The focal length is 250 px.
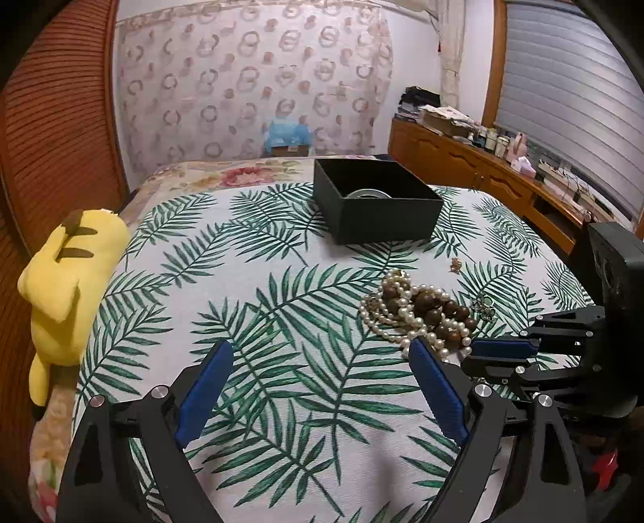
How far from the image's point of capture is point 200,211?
12.03 inches

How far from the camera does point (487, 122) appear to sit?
1.381 m

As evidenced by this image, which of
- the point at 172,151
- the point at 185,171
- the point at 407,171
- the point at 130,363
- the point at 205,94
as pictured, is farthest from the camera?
the point at 172,151

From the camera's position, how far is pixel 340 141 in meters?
1.982

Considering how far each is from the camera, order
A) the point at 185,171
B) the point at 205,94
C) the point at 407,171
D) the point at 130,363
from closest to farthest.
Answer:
the point at 130,363 < the point at 407,171 < the point at 185,171 < the point at 205,94

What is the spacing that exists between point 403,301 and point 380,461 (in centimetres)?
12.1

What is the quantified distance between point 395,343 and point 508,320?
0.450ft

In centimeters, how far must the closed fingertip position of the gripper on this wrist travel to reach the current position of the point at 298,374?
4.8

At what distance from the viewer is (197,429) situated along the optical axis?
0.216 feet

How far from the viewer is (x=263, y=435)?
0.413 ft

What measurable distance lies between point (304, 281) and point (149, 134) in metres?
2.176

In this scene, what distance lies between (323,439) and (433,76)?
2.699 meters

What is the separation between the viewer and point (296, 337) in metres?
0.181

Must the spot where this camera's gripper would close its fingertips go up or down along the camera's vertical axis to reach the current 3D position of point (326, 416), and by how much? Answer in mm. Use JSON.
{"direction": "down", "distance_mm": 56}

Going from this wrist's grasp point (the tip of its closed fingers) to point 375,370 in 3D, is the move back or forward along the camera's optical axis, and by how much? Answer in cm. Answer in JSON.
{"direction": "forward", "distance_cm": 3.4}

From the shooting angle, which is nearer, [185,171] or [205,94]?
[185,171]

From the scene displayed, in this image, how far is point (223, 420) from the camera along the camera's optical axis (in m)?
0.129

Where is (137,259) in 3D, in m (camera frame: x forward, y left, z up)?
(0.231, 0.215, 0.017)

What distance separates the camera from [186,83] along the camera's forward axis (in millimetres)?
1274

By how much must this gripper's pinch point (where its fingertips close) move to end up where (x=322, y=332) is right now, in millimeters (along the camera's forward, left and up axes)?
(56, -1, -10)

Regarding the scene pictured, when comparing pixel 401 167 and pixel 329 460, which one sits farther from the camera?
pixel 401 167

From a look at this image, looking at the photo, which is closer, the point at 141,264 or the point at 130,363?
the point at 130,363

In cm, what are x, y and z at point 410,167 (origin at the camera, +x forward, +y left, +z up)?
(191.2, -76.9, 92.3)

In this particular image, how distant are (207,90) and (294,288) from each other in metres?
2.051

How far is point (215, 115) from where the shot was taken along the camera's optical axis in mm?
1552

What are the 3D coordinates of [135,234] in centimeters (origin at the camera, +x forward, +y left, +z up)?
(26.3, 25.2, 5.3)

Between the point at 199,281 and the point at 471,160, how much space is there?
1.701m
